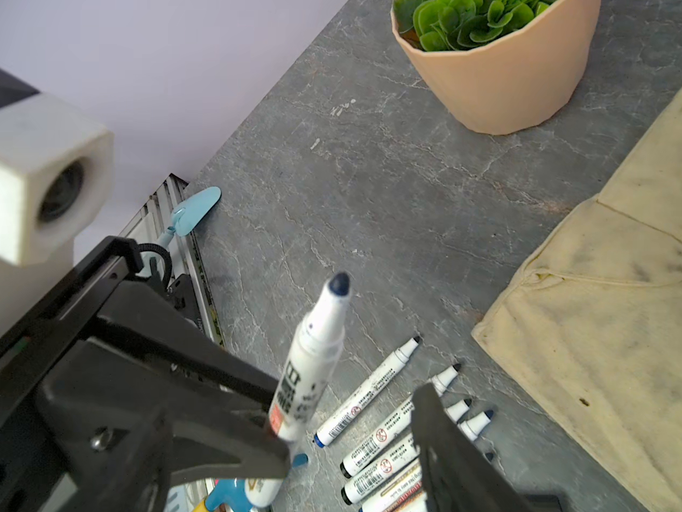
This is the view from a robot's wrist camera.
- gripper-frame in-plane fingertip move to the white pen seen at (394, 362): Right by 87 mm; down by 152 mm.
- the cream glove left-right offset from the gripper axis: Right by 222 mm.
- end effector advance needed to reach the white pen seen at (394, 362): 159 mm.
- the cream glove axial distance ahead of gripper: 111 mm.
